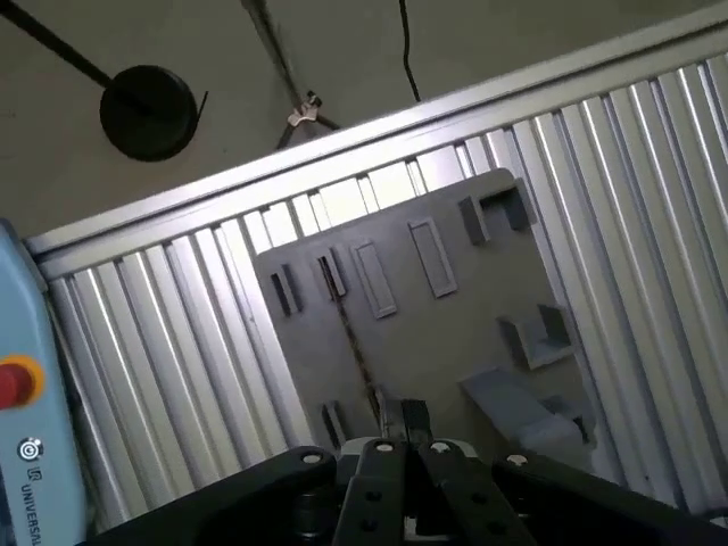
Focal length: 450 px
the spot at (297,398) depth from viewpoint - 35 centimetres
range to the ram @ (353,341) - 34 centimetres
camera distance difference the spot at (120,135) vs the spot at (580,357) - 73 centimetres
